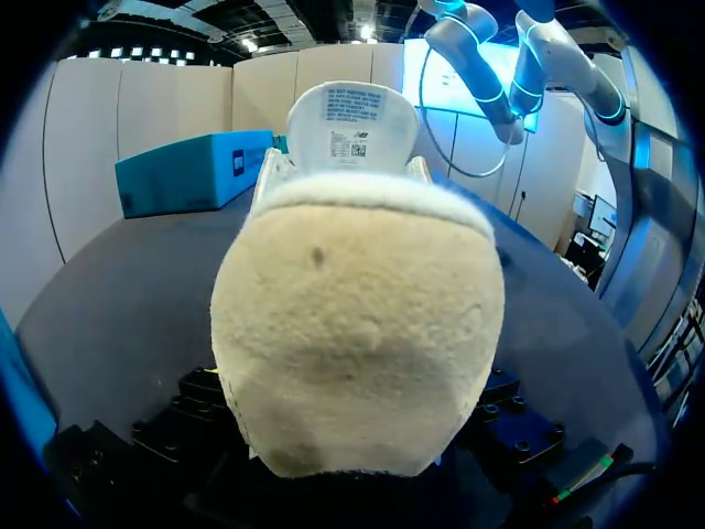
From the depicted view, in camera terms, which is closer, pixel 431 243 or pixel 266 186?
pixel 431 243

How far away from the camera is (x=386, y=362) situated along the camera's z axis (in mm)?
42

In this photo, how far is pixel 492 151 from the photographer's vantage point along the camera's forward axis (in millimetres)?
1686

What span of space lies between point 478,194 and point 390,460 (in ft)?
7.925

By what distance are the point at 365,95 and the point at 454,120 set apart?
2.209 metres

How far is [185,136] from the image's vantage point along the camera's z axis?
1656 millimetres

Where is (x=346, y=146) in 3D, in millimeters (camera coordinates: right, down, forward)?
(-2, -69, 117)

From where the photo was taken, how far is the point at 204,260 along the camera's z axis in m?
0.226

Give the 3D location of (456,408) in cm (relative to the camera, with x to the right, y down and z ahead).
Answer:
(2.6, 3.4, 4.6)

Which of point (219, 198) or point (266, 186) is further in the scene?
point (219, 198)

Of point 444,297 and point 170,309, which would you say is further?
point 170,309

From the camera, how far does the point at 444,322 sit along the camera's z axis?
1.65 inches

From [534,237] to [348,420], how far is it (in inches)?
21.01

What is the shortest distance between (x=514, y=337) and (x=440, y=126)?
7.154 feet

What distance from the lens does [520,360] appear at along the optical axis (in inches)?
5.40

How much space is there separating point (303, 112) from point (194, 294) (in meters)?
0.177

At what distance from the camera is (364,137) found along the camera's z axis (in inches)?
4.50

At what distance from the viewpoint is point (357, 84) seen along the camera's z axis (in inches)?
3.70

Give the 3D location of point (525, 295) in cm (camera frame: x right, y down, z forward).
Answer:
(20.1, 2.9, 20.9)

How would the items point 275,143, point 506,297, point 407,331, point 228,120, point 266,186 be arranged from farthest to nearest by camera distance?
1. point 228,120
2. point 275,143
3. point 506,297
4. point 266,186
5. point 407,331

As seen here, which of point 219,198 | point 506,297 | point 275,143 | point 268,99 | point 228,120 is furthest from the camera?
point 228,120

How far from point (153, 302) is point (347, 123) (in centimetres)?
22.1

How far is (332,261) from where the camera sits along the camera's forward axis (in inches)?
1.58
